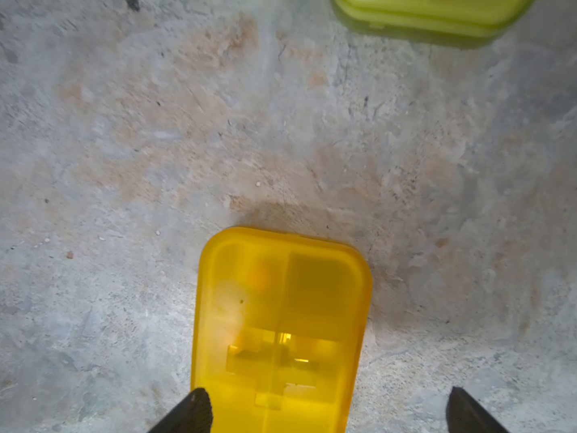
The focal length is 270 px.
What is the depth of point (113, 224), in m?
0.131
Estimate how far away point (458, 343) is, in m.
0.133
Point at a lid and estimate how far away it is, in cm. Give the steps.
Position in the image: (283, 296)
Edge pixels: (194, 334), (358, 361)
Size in pixels = sqrt((358 - 194)^2 + (361 - 334)^2) = 166 px
True size ≈ 7.0 cm
Depth = focal length * true size / size in pixels = 270 * 7.0 / 166 = 11.4 cm
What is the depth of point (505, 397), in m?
0.137
